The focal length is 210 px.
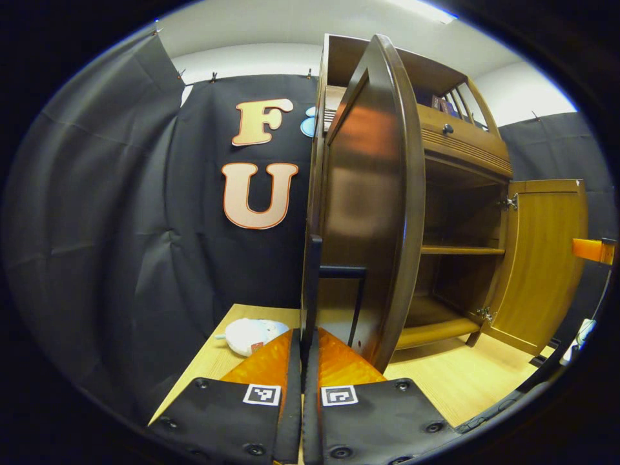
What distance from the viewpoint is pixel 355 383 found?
67 millimetres

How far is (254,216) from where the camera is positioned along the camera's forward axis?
0.851 m

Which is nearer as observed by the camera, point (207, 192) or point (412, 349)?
point (412, 349)

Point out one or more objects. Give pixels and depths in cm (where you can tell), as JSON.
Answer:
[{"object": "light wooden table", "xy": [464, 381]}, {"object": "shoe cabinet", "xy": [457, 194], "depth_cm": 63.9}, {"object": "small white plush toy", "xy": [249, 334], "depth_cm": 45.6}]

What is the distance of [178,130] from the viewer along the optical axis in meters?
0.770

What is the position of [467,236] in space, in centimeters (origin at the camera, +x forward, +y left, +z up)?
(57.7, -55.7, -1.5)

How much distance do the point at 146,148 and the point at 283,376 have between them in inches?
38.34

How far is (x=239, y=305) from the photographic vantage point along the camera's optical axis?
0.825 meters

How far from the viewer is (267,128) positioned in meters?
0.841

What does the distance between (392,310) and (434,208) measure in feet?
2.588

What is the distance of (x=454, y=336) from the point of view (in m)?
0.427

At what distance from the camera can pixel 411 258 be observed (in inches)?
4.01

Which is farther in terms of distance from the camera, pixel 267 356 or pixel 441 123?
pixel 441 123

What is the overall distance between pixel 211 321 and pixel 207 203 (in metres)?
0.666

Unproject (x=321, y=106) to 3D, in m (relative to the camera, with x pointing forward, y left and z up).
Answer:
(0.353, -0.024, 0.297)

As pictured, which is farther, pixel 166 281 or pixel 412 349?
pixel 166 281

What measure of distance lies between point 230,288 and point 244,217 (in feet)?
1.275

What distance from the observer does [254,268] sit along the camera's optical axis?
2.901ft
